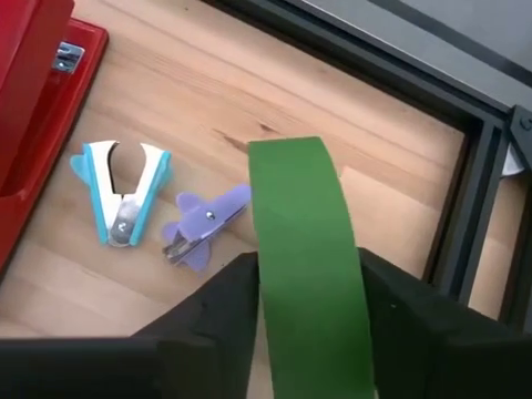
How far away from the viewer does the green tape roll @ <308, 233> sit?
around 9.4 centimeters
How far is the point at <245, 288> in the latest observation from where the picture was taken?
around 7.7 centimeters
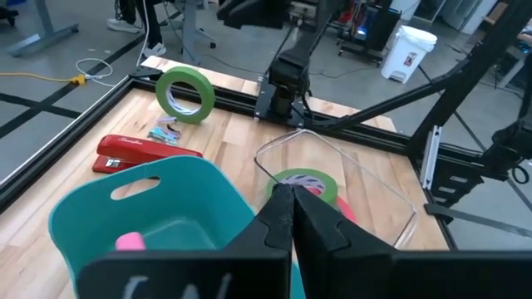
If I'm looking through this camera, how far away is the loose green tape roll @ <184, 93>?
around 65.8 centimeters
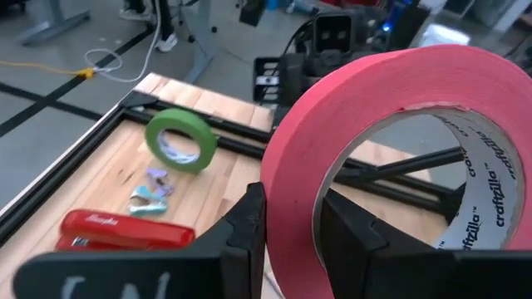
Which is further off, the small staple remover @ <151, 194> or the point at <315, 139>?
the small staple remover @ <151, 194>
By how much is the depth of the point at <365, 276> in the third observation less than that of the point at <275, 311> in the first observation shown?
2.5 centimeters
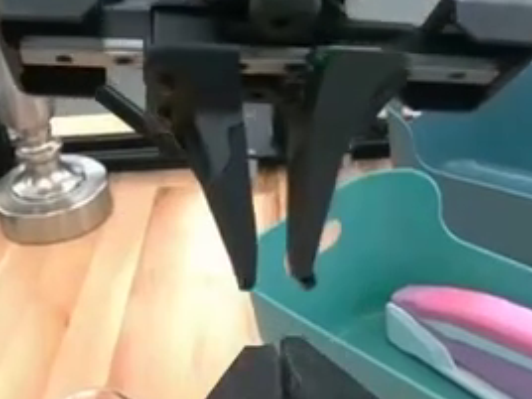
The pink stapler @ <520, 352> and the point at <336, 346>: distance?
around 14.0 centimeters
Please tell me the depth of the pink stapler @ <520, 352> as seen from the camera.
around 39.8 centimeters
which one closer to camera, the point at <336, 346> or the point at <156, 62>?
the point at <156, 62>
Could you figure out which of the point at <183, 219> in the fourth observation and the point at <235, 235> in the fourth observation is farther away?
the point at <183, 219> in the fourth observation
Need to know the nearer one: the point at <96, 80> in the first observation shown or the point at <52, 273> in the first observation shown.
the point at <52, 273> in the first observation shown
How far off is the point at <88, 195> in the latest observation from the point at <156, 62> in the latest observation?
around 47.4 centimeters
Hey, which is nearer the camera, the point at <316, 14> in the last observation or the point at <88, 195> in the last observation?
the point at <316, 14> in the last observation
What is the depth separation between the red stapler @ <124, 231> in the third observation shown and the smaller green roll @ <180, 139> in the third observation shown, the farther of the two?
around 21.2 centimeters
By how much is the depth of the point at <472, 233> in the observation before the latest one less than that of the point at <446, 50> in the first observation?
122.8 centimeters
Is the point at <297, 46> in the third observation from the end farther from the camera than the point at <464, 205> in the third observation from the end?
no
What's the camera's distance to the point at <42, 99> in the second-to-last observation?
around 165.7 centimeters
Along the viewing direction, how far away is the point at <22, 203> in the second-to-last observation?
around 37.8 centimeters
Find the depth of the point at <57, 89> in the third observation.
around 174.4 centimeters
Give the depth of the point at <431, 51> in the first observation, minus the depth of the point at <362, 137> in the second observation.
63.6 centimeters
